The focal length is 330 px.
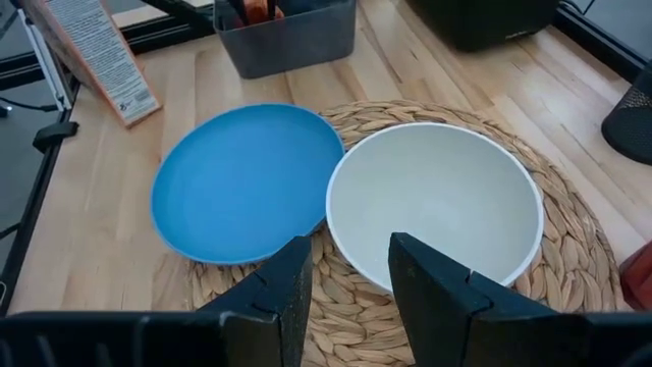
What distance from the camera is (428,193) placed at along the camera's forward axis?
0.297 meters

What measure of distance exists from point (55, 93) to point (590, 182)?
27.82 inches

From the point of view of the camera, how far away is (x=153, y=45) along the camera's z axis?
22.33 inches

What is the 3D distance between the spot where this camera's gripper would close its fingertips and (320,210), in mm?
203

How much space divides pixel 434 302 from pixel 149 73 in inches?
23.15

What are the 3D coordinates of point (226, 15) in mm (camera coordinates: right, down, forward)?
(-144, -255, 493)

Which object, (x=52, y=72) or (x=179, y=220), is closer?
(x=179, y=220)

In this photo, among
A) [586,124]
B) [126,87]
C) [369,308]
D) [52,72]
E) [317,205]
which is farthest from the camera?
[52,72]

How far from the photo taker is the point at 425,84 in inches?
17.06

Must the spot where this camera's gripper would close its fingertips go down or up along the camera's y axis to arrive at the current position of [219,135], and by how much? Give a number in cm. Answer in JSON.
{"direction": "up", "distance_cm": 7.7}

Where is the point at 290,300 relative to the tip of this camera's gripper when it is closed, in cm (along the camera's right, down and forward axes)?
(-1.7, 0.4, -4.3)

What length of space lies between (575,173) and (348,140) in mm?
232

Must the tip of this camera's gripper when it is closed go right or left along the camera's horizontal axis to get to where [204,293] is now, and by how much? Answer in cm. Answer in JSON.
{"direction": "left", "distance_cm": 11.7}

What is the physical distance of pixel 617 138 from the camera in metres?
0.335

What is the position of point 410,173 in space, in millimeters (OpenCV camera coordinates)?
(77, -11, 295)

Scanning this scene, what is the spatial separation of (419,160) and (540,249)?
129 mm

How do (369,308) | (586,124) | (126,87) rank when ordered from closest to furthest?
(369,308) → (586,124) → (126,87)

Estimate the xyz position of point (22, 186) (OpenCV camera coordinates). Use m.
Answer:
(-0.396, 0.000, 0.432)

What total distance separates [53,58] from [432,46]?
56.6 cm

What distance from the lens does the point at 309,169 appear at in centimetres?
34.8

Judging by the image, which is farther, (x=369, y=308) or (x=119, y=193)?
(x=119, y=193)

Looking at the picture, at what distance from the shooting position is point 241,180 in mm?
357

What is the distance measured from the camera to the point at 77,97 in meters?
0.519

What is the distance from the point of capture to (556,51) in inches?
17.20

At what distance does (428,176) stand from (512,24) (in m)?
0.281

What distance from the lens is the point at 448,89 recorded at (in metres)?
0.422

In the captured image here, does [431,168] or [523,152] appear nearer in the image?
[431,168]
